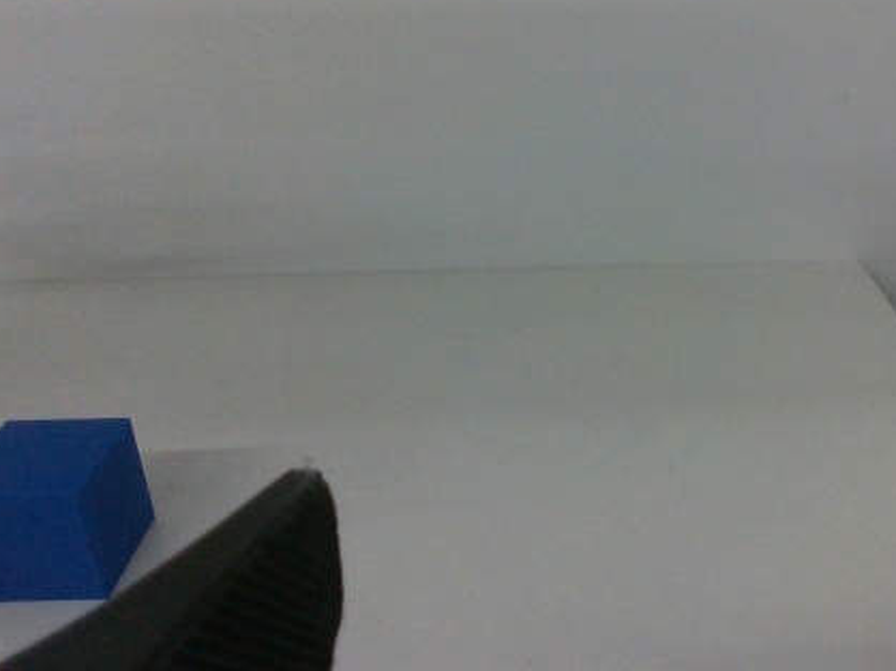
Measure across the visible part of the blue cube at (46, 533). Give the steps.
True size ≈ 6.9 cm
Edges: (43, 422), (49, 600)
Size in the image = √((49 - 43)² + (600 - 422)²) = 178 px
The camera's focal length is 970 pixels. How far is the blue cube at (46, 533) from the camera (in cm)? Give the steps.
Depth = focal length · true size / size in the image = 970 · 6.9 / 178 = 37.6 cm
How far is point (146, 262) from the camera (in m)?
0.657
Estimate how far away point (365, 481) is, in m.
0.443
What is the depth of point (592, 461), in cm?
45.5
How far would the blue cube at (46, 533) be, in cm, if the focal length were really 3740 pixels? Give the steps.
Depth = focal length · true size / size in the image = 3740 · 6.9 / 178 = 145.0 cm
